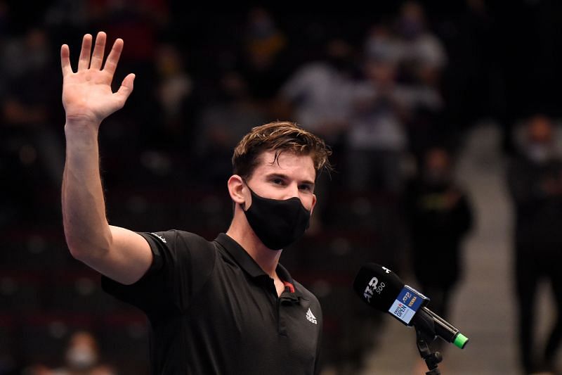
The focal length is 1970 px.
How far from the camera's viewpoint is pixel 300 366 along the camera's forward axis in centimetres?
580

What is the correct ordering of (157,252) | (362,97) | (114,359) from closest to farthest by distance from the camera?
(157,252) < (114,359) < (362,97)

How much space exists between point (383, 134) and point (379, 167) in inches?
15.1

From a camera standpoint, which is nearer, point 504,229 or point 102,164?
point 102,164

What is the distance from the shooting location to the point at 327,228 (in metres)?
18.3

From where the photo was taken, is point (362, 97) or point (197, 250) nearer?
point (197, 250)

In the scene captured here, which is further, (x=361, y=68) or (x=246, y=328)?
(x=361, y=68)

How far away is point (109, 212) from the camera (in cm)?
1870

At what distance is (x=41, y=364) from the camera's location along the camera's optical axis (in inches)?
626

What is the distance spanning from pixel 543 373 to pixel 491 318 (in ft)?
8.61

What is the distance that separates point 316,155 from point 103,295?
1094 centimetres

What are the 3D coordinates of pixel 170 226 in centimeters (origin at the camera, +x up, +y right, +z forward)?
(-36, -104, 1845)

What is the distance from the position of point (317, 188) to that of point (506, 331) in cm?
216

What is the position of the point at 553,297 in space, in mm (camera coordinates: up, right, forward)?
(-868, 2161, 15594)

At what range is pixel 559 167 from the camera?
626 inches

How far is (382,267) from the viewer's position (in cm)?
588

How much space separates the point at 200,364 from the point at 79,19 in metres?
18.5

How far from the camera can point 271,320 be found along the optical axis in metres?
5.79

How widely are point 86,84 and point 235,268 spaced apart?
0.97 m

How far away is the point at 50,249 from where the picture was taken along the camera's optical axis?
60.0 ft

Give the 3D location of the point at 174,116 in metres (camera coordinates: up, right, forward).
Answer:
(0.80, -1.19, 22.09)

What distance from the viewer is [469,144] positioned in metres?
24.2

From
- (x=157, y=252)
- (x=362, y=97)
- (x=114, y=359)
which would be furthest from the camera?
(x=362, y=97)
